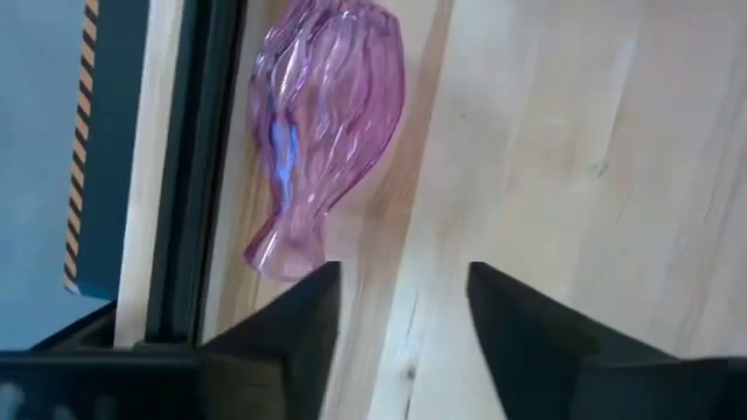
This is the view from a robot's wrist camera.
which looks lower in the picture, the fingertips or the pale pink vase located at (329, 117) the fingertips
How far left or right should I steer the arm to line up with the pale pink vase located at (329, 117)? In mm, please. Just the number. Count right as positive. -26
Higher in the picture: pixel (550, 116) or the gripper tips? pixel (550, 116)
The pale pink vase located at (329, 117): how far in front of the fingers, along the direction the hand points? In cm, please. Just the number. 3.7
